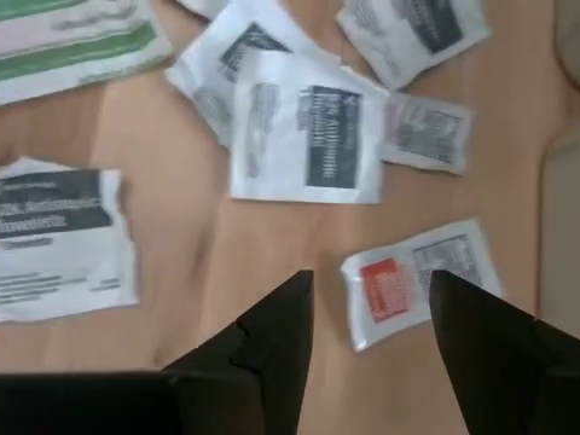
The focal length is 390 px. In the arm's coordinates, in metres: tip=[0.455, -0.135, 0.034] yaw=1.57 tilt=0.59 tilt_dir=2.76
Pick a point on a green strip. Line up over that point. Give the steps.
Green strip: at (7, 68)
Where the gripper would land: (345, 285)
Error right in the picture ≈ -0.113 m
Error up in the picture ≈ 0.067 m
Picture right, in the arm's axes = (cos(yaw), sin(yaw)) = (cos(1.57), sin(1.57)) = (0.001, 1.000)
Picture up, in the arm's axes = (-sin(yaw), cos(yaw)) = (-1.000, 0.001)
Move = error right · picture right + error up · picture up = -0.113 · (0.001, 1.000) + 0.067 · (-1.000, 0.001) = (-0.067, -0.113) m
Goal = tip + move = (0.455, -0.135) + (-0.067, -0.113) = (0.388, -0.248) m
Distance to move = √((-0.067)² + (-0.113)²) = 0.131 m
Lined up before the move (within 0.02 m)? 0.131 ≥ 0.02, so no
